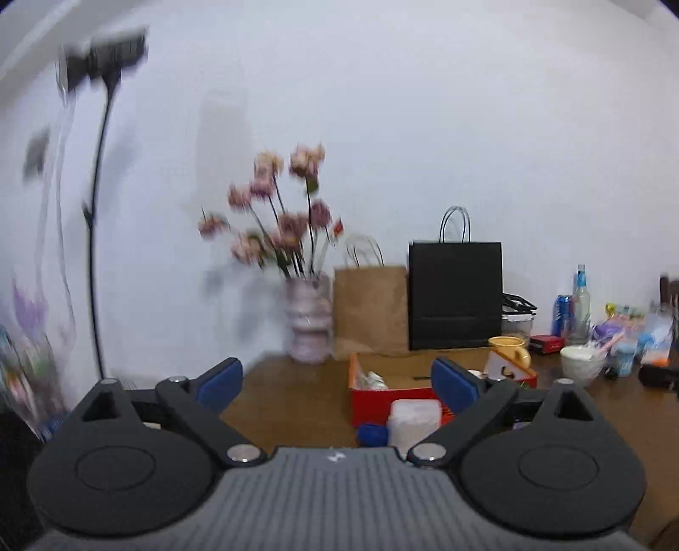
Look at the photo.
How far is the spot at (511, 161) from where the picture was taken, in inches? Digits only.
33.5
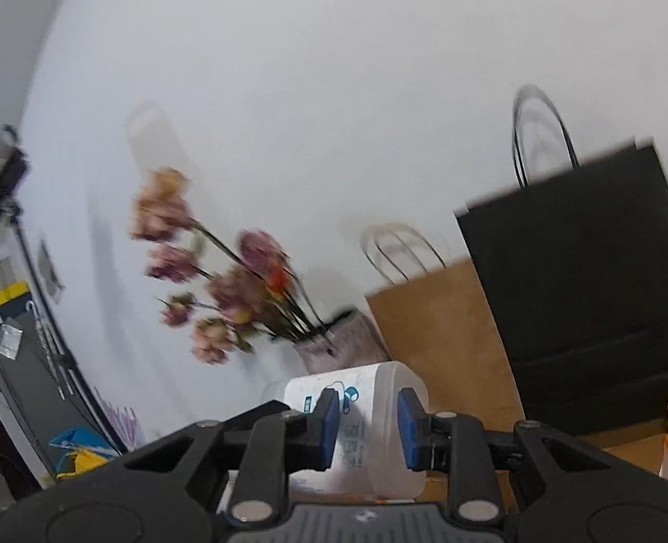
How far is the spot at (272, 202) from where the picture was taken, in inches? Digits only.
27.7
